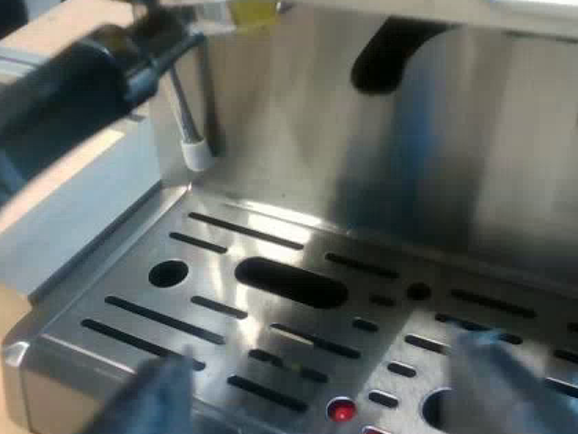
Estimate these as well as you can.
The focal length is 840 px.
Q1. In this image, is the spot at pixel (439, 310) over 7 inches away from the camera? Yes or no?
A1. Yes.

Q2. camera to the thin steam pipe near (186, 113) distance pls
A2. Approx. 15.8 inches.

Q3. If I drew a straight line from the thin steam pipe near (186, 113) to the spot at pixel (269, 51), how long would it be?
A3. Approx. 2.6 inches.

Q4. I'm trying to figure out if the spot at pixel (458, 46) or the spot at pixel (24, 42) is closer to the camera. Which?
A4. The spot at pixel (458, 46).

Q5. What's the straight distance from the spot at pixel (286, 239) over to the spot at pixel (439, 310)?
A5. Approx. 3.4 inches.

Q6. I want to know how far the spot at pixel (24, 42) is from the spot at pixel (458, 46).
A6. Approx. 21.4 inches.

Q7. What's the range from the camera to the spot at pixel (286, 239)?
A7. Approx. 15.6 inches.

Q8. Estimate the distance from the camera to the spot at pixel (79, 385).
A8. Approx. 13.7 inches.

